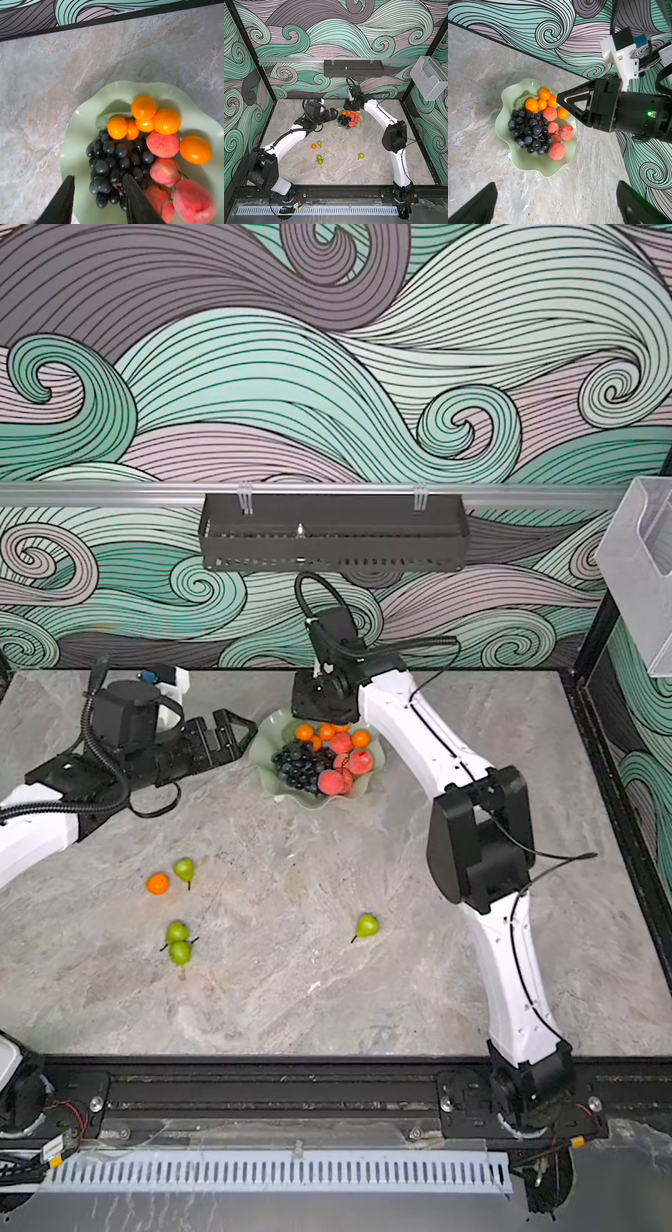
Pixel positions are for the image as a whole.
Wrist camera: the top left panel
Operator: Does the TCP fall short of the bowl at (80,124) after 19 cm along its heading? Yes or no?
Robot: No.
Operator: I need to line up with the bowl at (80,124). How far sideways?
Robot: 2.7 cm to the left.
